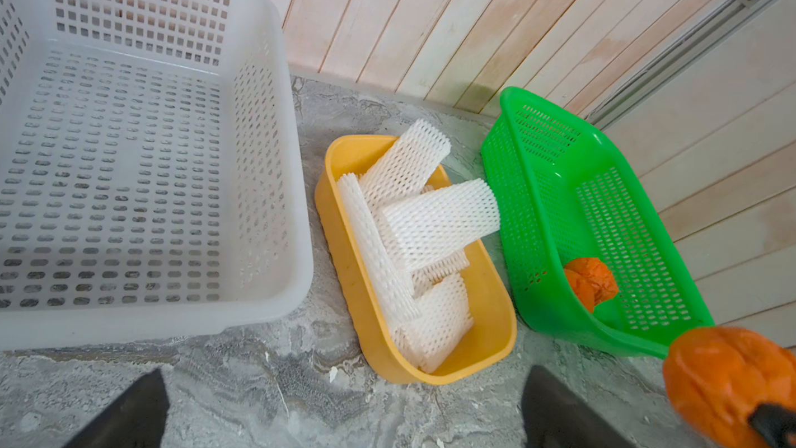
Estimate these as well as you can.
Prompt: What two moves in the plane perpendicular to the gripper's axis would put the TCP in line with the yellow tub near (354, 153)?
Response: right: 0.013 meters / down: 0.091 meters

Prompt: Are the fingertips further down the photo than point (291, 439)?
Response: no

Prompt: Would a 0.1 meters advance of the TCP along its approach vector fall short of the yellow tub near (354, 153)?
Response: yes

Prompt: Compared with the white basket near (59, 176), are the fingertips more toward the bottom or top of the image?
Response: bottom

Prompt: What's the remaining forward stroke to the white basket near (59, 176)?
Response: about 0.227 meters

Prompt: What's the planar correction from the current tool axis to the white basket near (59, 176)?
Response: left: 0.246 meters / down: 0.063 meters

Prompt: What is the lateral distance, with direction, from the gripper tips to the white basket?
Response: left: 0.246 meters

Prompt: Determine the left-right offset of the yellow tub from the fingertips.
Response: right: 0.013 meters

